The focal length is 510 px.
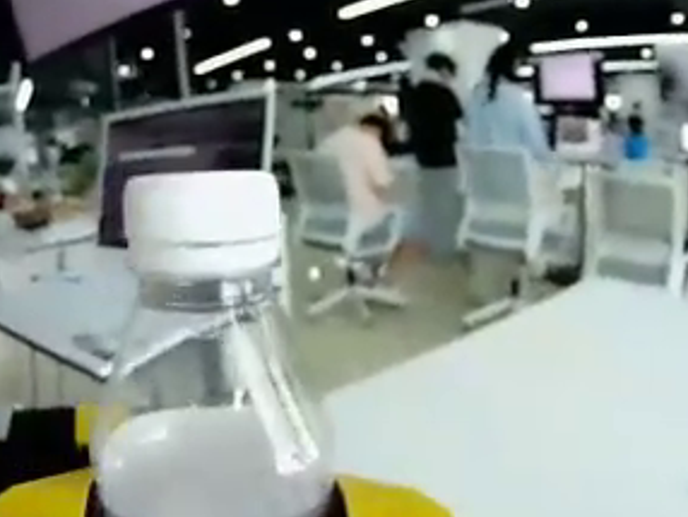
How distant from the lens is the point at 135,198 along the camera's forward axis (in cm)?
9.0

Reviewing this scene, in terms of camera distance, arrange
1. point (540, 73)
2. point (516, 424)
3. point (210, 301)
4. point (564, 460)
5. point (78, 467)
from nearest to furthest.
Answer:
point (210, 301) → point (78, 467) → point (564, 460) → point (516, 424) → point (540, 73)

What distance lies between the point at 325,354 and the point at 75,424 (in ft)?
7.575

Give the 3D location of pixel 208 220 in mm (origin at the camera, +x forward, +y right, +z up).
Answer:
(90, -24, 7)

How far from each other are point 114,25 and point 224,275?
0.648 metres

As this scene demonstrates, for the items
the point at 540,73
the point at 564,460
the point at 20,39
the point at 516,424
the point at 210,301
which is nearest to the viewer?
the point at 210,301

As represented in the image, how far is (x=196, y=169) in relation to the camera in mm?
648

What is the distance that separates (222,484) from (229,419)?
13 mm

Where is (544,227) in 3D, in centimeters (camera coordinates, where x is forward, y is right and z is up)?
(242.0, 101.6, 15.1)

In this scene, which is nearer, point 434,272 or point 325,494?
point 325,494

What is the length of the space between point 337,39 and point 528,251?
10.845 feet

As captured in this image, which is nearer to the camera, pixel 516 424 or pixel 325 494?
pixel 325 494

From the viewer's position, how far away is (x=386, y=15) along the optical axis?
4766 mm

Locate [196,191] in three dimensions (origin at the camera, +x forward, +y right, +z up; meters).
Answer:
(0.089, -0.026, 0.012)

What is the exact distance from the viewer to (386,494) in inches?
4.02

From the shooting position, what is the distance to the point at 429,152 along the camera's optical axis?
11.227 feet

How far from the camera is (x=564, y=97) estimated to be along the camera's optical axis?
308.2 cm

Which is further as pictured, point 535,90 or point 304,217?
point 535,90

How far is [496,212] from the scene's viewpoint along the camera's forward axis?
8.029 ft

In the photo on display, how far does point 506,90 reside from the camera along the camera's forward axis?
2708 millimetres

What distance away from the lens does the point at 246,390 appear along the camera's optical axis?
0.306 feet

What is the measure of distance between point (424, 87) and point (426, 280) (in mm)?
1293

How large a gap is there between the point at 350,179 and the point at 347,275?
627mm
